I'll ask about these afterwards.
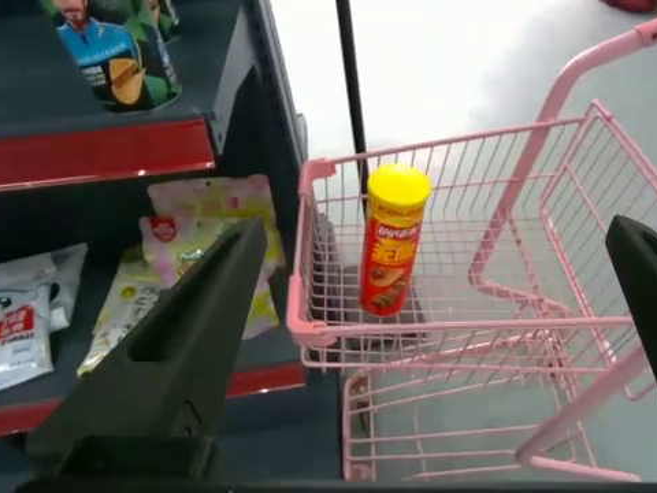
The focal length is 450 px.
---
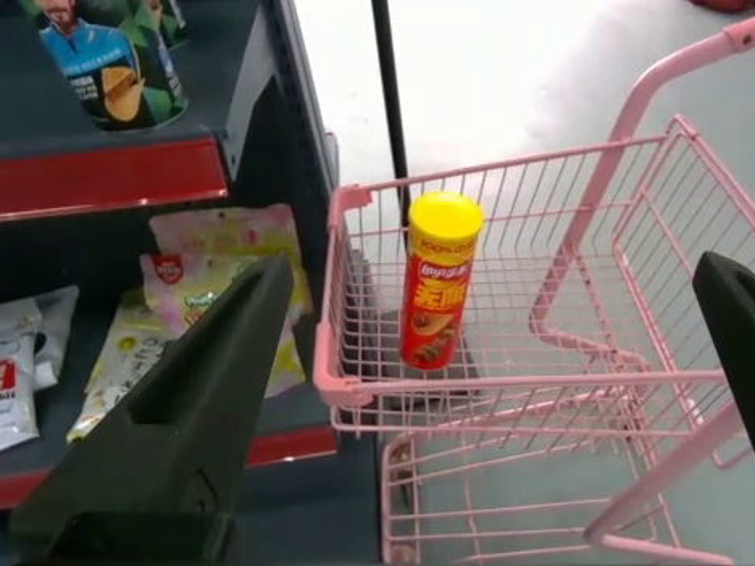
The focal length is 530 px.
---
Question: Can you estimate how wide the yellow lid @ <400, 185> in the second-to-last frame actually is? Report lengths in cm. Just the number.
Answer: 6.5

